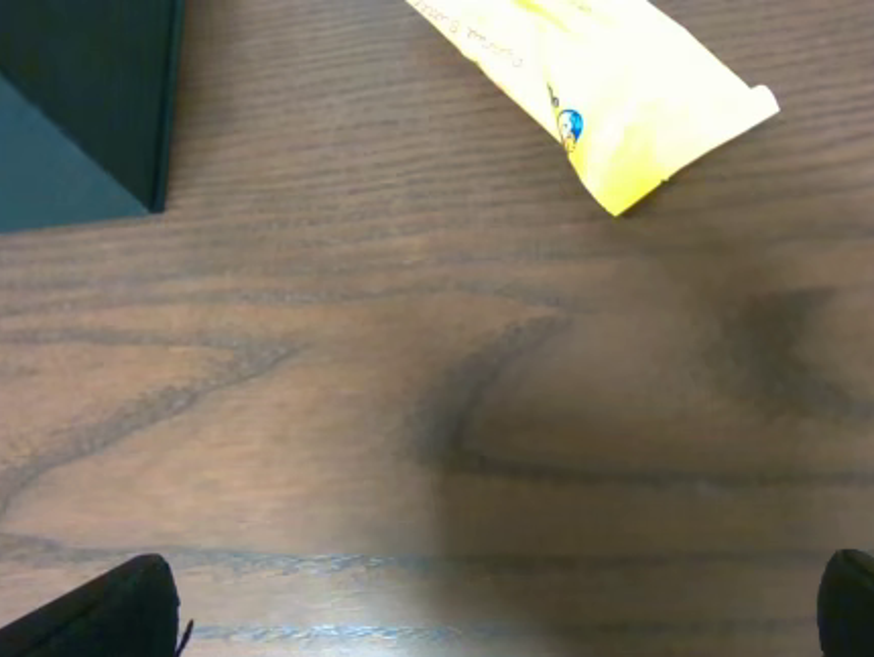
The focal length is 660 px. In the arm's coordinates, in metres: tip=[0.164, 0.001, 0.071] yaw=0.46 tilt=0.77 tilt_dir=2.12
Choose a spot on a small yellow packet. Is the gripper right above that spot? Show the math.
Small yellow packet: at (627, 90)
Where the gripper would land: (515, 600)
Offset right in the image: about 0.034 m
Offset up in the image: about 0.136 m
Image right, in the arm's axes = (cos(yaw), sin(yaw)) = (cos(0.46), sin(0.46)) = (0.896, 0.444)
Image up, in the arm's axes = (-sin(yaw), cos(yaw)) = (-0.444, 0.896)
Move = offset right * image right + offset up * image up = 0.034 * (0.896, 0.444) + 0.136 * (-0.444, 0.896) = (-0.030, 0.137) m
Goal = tip + move = (0.164, 0.001) + (-0.030, 0.137) = (0.134, 0.138) m
Length of the move = sqrt((-0.030)^2 + 0.137^2) = 0.140 m
Lined up (within 0.02 m)? 0.140 >= 0.02, so no
